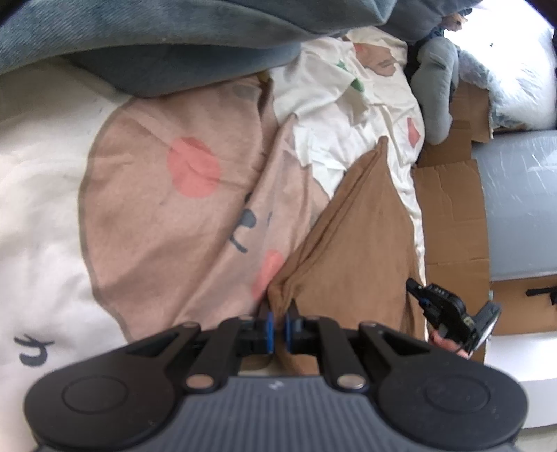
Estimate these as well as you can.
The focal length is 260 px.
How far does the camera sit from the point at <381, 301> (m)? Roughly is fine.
I'd say 0.28 meters.
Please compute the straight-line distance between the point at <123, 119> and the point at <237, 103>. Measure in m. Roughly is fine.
Straight line: 0.08 meters.
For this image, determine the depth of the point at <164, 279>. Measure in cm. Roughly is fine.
The depth is 11 centimeters.
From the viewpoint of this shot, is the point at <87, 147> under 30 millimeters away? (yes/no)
no
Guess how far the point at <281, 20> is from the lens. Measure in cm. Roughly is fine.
The depth is 9 centimeters.
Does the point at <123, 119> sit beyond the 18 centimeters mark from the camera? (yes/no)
no
